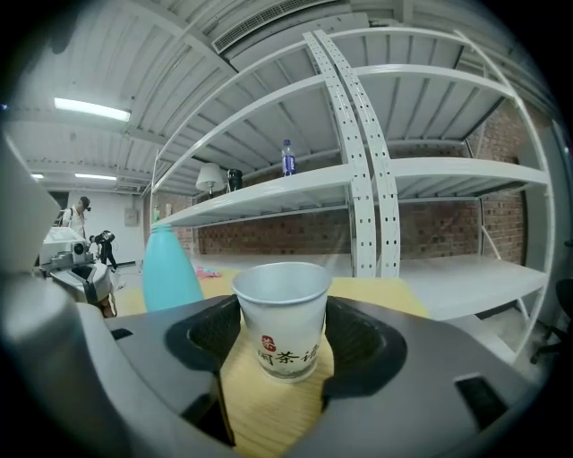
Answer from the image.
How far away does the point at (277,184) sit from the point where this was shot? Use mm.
approximately 421mm

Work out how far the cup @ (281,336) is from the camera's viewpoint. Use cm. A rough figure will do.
approximately 7cm

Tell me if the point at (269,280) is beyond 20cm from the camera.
no

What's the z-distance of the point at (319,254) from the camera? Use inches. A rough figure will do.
approximately 39in

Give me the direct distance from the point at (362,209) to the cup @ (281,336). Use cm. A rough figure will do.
approximately 34cm

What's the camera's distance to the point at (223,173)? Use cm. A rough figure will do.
approximately 110cm

